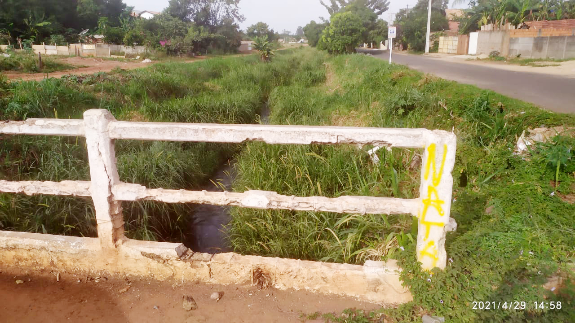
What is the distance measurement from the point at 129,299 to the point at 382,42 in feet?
165

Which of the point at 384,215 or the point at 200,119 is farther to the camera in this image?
the point at 200,119

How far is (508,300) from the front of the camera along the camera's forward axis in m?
2.20

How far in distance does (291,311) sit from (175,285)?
83cm

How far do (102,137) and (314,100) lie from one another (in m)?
7.83

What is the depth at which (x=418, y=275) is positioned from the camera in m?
2.32

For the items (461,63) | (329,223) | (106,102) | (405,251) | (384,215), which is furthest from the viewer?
(461,63)

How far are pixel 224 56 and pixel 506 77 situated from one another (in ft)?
80.1

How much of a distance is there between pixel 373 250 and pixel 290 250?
4.02ft

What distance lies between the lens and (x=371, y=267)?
2.45 m

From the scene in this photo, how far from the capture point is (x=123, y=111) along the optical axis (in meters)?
8.03

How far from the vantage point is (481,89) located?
22.6 feet

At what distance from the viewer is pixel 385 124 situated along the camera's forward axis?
245 inches

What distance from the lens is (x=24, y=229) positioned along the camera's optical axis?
4188 millimetres

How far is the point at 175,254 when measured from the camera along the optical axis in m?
2.60

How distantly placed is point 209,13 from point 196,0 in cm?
184

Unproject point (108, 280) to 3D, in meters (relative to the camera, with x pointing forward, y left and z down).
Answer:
(2.70, 1.25, 0.83)

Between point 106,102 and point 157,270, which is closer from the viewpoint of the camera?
point 157,270

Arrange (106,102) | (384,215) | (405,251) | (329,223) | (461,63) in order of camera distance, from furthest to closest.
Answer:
(461,63)
(106,102)
(329,223)
(384,215)
(405,251)

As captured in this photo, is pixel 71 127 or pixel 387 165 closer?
pixel 71 127

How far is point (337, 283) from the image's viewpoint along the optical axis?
8.10 ft

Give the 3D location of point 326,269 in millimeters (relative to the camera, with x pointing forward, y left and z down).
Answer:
(2467, -248, 692)

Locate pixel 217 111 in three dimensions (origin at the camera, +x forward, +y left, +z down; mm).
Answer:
(9234, 1669, -1186)
